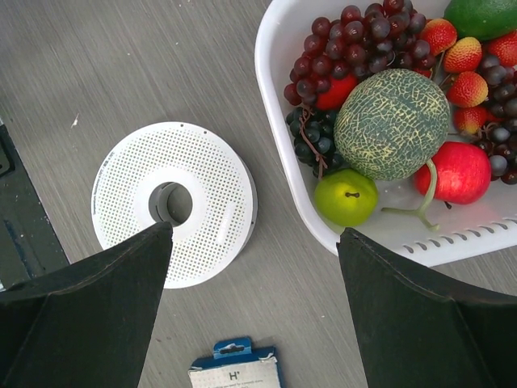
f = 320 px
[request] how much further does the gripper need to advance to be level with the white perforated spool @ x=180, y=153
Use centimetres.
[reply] It's 19.6 centimetres.
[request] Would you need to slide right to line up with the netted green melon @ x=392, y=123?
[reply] Yes.
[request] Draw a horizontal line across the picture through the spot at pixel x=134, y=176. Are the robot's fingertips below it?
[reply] Yes.
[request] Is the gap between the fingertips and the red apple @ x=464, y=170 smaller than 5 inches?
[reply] No.
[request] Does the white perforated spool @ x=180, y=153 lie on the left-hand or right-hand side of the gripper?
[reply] The white perforated spool @ x=180, y=153? left.
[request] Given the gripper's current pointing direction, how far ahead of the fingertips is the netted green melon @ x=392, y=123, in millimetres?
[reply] 165 millimetres or so.
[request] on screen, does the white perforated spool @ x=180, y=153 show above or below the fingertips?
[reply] In the image, the white perforated spool @ x=180, y=153 is above the fingertips.
